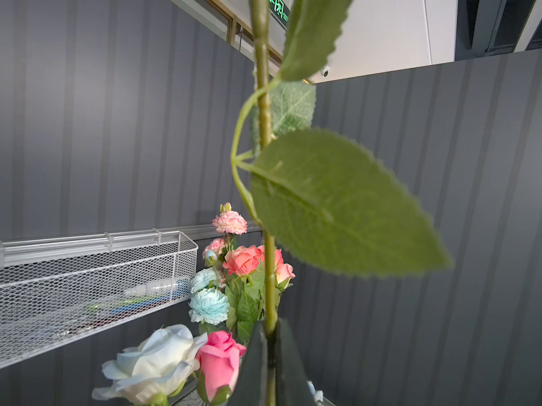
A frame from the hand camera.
Find the distance between the spot at (254, 19) and the camera. Round it. About 0.07 metres.
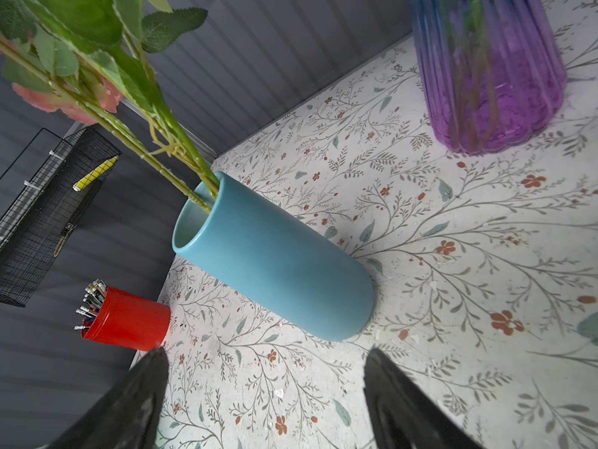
Find the distance between the spot at (486, 194) and the camera. Round it. About 0.28 metres.
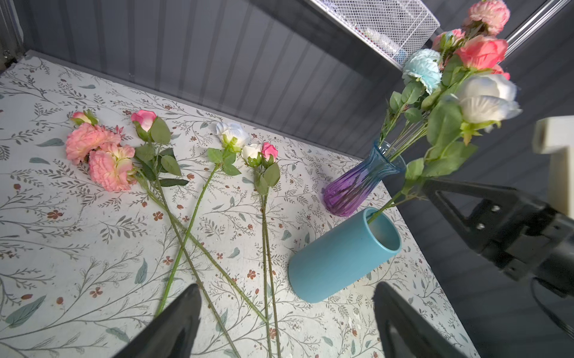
Find the distance between the spot at (88, 197) and the camera. Round it. About 0.33 metres.
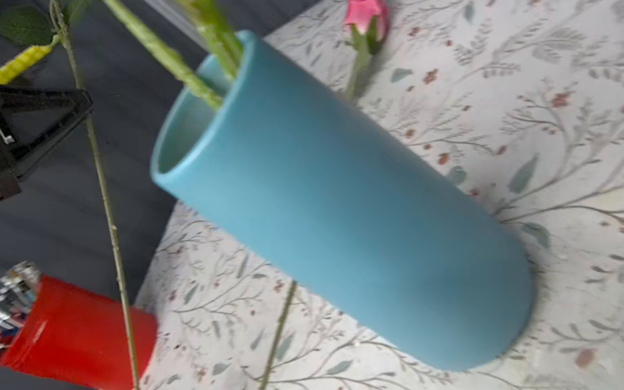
Find the distance between the spot at (332, 361) and the camera. Round it. About 0.37 metres.
